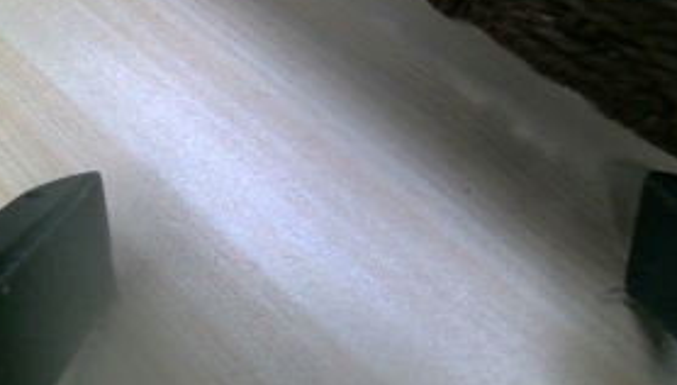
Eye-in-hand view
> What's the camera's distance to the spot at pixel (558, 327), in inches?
The depth is 3.8 in.
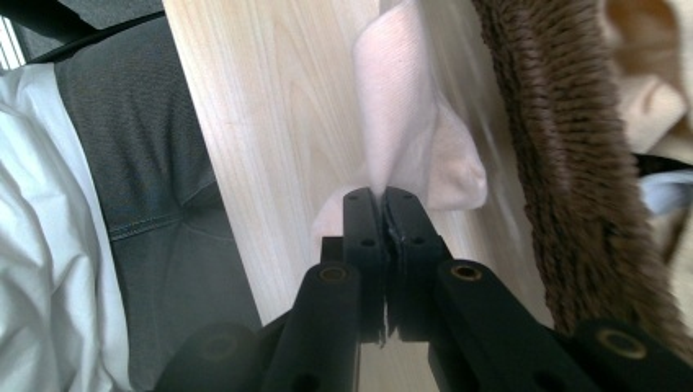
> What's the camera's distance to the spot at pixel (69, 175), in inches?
The depth is 12.7 in.
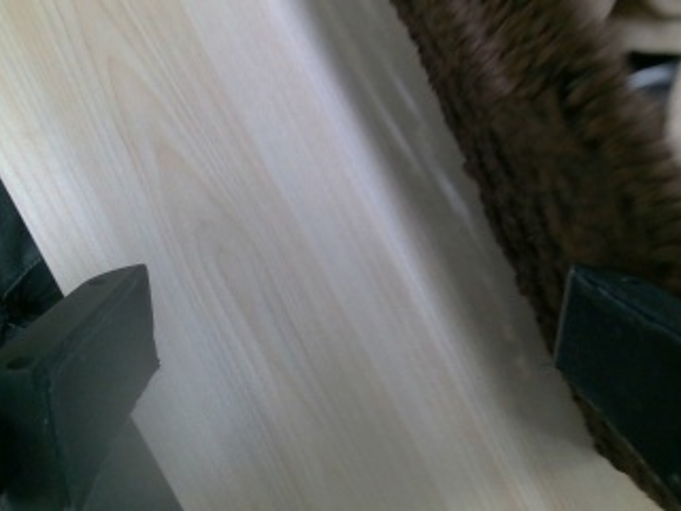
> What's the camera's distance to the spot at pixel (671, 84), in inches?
The depth is 6.7 in.
